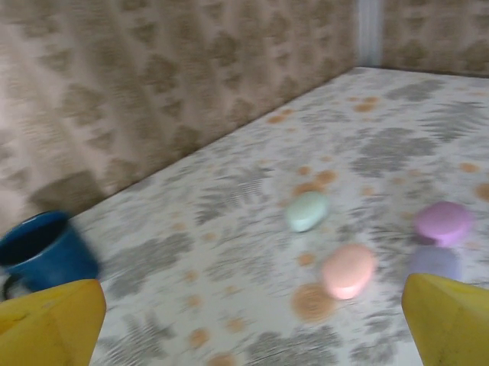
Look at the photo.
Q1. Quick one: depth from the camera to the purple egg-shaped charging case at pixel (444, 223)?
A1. 30.4 cm

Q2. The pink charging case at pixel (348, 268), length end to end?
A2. 6.1 cm

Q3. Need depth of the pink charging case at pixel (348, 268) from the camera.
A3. 28.3 cm

